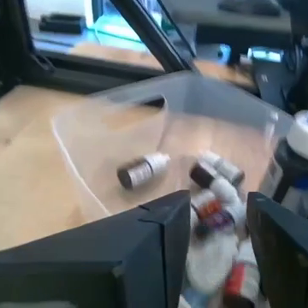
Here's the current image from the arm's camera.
Is the camera closer to the spot at (x=262, y=160) than to the spot at (x=269, y=51)? True or false?
True.
How far does the camera sit from the spot at (x=303, y=67)? I need it in m.
0.306
Report the depth difference of the spot at (x=290, y=77) with respect to the spot at (x=123, y=141). I need it in m.
0.103
Straight-line distance, the spot at (x=303, y=67) to the spot at (x=113, y=120)? I need it in m.
0.230
Quick one: depth of the spot at (x=113, y=120)? I need it in m.
0.318
Tell me the distance from the camera to the spot at (x=170, y=55). I need it in m.
0.311
